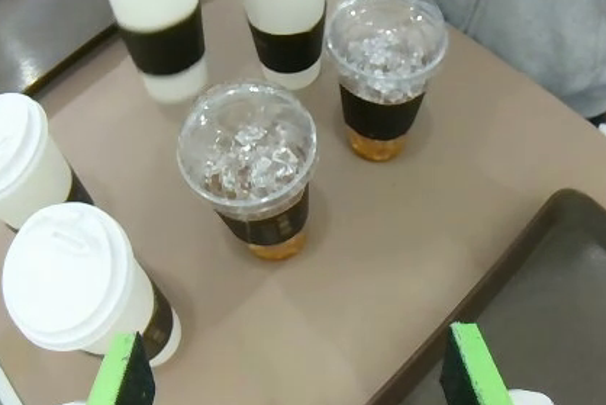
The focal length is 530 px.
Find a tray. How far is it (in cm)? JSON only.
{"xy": [579, 328], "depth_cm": 41.9}
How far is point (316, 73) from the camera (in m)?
0.542
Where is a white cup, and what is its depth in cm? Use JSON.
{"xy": [77, 288], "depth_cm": 26.2}
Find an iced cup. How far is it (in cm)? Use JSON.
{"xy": [247, 140], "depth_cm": 30.5}
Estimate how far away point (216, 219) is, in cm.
46.7
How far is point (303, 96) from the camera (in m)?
0.535
